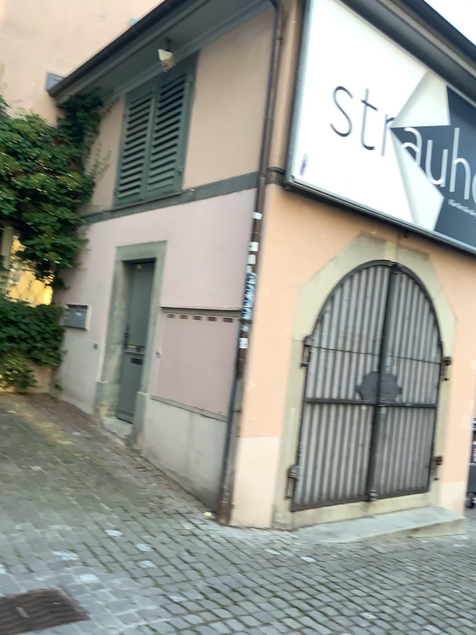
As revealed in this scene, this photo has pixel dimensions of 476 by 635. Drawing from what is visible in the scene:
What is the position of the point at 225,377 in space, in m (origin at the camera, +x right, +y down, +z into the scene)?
(-0.10, 0.57, 4.56)

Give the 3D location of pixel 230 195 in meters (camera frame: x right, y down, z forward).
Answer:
(-0.06, -1.04, 4.79)

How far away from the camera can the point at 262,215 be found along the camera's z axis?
4.55 meters

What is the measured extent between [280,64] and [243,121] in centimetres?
61

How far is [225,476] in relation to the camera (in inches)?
174

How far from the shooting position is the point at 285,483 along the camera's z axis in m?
4.97

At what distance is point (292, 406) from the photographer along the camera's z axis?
4.98 meters

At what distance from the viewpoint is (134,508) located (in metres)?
4.14

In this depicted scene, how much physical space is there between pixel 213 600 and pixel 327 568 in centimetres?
124

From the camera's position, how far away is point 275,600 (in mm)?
3111

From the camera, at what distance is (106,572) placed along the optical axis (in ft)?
9.98

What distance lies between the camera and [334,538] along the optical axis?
464 centimetres

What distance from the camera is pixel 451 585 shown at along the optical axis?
3.98 m

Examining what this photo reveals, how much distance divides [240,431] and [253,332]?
0.84 m

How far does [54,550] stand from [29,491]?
3.04 ft

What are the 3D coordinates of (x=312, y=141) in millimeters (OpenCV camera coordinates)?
(656, -1473, 4598)

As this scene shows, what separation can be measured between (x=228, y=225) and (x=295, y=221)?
0.61 meters
